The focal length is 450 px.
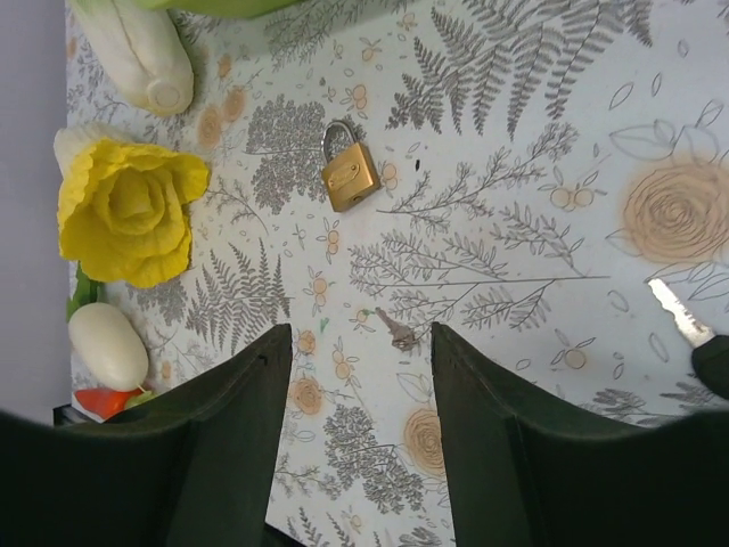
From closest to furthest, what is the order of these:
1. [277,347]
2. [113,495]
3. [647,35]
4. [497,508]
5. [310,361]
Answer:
1. [113,495]
2. [497,508]
3. [277,347]
4. [647,35]
5. [310,361]

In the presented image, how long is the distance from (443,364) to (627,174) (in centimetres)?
13.6

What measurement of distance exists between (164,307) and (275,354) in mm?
391

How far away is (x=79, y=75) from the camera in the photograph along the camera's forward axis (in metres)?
0.61

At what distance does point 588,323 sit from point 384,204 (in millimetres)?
135

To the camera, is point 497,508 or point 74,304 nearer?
point 497,508

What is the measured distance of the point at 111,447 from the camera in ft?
0.15

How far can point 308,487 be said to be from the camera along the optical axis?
1.087 ft

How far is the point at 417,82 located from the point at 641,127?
0.12m

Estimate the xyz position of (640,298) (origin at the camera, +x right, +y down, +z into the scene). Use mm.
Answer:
(120, 8, 193)

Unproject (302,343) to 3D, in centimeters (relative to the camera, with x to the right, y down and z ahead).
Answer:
(-4.6, 4.8, 33.1)

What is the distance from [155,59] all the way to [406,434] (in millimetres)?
352

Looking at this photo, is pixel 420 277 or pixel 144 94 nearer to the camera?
pixel 420 277

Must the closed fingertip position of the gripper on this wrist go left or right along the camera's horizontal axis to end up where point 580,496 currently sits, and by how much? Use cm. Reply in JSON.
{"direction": "right", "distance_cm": 2.7}

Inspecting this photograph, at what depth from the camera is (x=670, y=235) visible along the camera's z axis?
7.31 inches

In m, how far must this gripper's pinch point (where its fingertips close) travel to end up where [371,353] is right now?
0.14

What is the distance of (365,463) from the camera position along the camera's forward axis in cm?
29.5

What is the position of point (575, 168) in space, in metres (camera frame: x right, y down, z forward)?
(0.099, -0.052, 0.208)

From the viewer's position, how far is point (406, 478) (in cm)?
27.4

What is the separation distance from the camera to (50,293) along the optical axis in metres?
0.67

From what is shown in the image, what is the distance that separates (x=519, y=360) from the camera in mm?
228

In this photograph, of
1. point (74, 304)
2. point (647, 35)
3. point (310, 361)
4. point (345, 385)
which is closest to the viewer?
point (647, 35)

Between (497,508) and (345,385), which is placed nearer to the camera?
(497,508)

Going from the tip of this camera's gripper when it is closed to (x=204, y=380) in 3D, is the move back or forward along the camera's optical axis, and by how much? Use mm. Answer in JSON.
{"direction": "back", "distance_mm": 53}

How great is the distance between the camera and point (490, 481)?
7.9 cm

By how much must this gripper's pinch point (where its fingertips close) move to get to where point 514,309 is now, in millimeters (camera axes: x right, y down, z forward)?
(78, -3, 80)

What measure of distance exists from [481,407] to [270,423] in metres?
0.06
